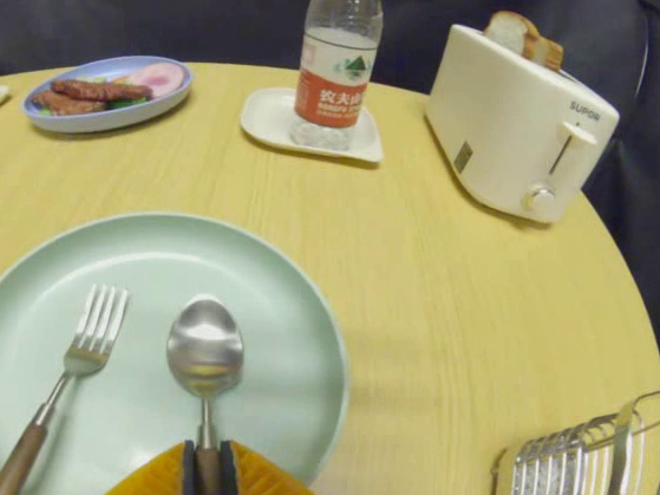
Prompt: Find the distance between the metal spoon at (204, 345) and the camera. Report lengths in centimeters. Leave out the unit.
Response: 17.7

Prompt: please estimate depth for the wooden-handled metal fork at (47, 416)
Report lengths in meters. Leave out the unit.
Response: 0.124

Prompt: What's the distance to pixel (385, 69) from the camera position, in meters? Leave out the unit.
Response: 0.628

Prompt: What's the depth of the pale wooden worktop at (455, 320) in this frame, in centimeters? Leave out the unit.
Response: 25.0

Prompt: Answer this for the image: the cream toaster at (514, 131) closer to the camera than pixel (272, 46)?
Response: yes

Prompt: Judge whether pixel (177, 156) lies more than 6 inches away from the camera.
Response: yes

